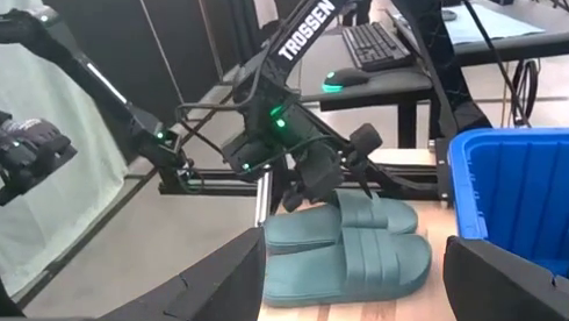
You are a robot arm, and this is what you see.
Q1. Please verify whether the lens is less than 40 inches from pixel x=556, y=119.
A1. no

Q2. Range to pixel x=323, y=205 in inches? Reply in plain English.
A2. It's about 26 inches away.

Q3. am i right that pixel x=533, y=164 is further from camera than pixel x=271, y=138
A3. no

